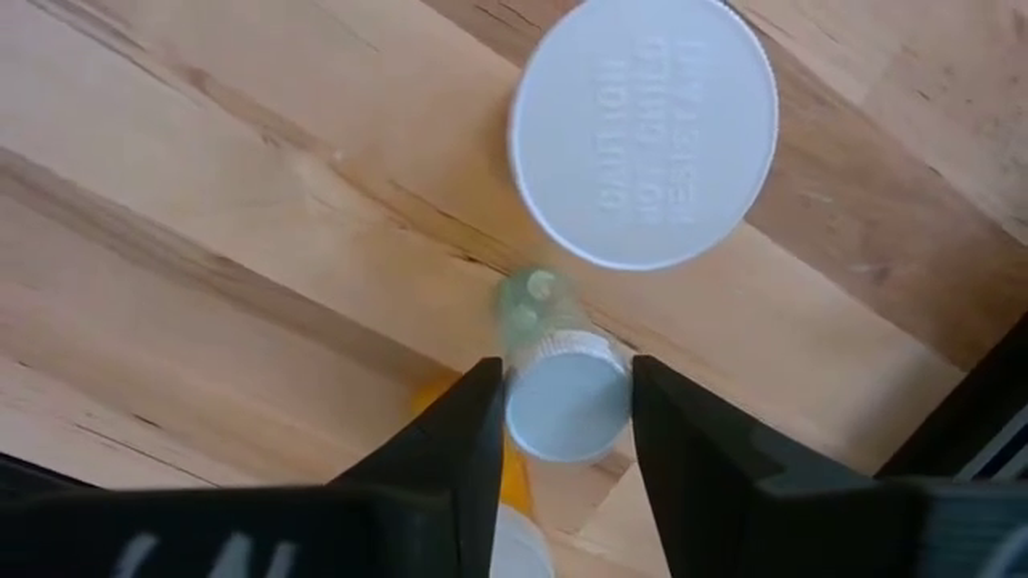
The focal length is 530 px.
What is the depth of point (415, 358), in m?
0.17
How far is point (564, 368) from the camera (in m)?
0.10
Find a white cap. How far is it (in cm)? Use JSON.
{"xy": [644, 114], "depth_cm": 8.3}
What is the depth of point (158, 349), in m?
0.16
